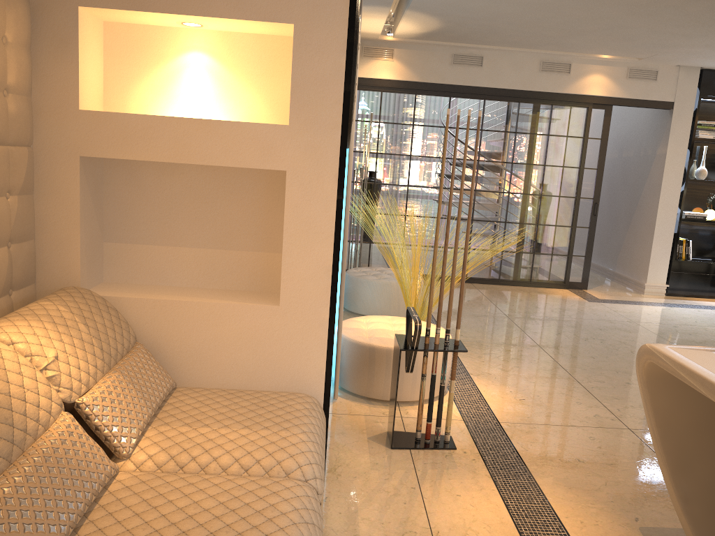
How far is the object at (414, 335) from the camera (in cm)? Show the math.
Opposite edges: (414, 308), (411, 372)
Physical size ≈ 30.8 cm
Size in the image = √((414 - 411)² + (372 - 308)²) = 64 px
Focal length ≈ 620 px
Distance = focal length · physical size / size in the image = 620 · 30.8 / 64 = 298.4 cm
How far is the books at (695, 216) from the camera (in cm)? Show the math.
Opposite edges: (682, 214), (706, 216)
Physical size ≈ 28.9 cm
Size in the image = √((706 - 682)² + (216 - 214)²) = 24 px
Distance = focal length · physical size / size in the image = 620 · 28.9 / 24 = 746.6 cm
